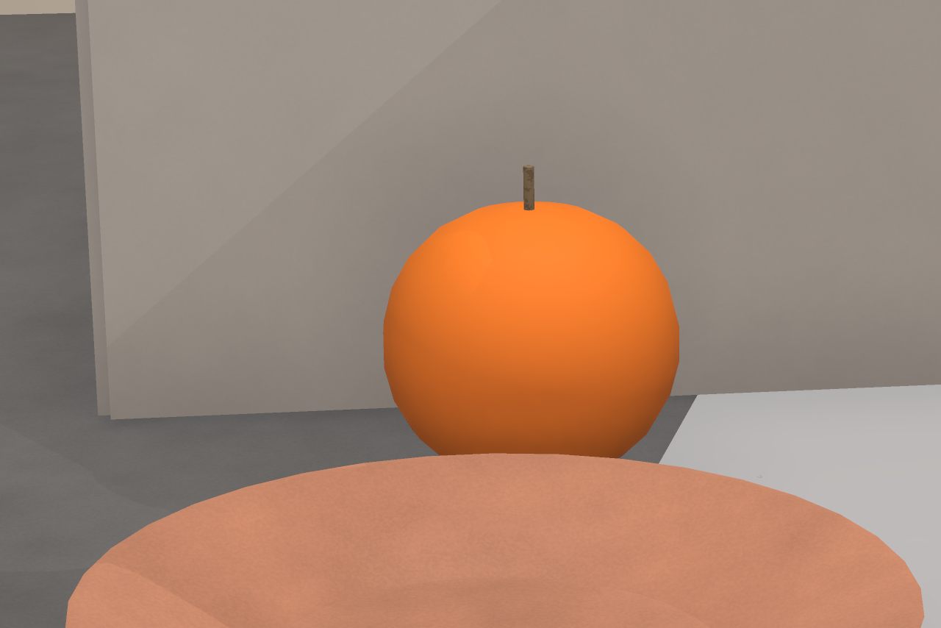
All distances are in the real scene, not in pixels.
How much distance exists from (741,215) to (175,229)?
14.1 centimetres

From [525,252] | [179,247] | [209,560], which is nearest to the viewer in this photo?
[209,560]

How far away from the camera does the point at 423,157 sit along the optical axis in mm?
765

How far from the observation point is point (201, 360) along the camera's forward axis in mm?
776

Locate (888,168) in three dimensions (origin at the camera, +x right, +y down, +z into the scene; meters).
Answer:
(0.105, -0.036, 0.776)

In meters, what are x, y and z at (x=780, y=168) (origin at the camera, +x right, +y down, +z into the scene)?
(0.077, -0.036, 0.773)

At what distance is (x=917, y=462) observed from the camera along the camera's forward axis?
0.737 meters

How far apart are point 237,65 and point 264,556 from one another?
152mm

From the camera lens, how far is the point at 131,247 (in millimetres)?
766

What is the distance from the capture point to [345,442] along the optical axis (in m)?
0.764

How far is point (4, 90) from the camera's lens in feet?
3.783

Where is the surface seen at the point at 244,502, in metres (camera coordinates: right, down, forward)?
(-0.049, 0.041, 0.666)

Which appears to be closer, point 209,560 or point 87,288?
point 209,560

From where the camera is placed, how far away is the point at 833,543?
63.9 cm

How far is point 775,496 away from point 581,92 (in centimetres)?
14.4

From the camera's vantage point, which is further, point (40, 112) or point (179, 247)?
point (40, 112)

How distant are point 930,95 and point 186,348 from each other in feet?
0.643

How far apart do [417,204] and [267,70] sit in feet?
0.166

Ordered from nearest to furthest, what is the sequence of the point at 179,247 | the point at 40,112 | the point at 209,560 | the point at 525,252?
the point at 209,560 < the point at 525,252 < the point at 179,247 < the point at 40,112

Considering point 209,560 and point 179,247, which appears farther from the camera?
point 179,247

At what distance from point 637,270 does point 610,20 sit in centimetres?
8.0

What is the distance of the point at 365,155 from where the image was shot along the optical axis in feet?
2.507

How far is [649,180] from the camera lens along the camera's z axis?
77.2cm
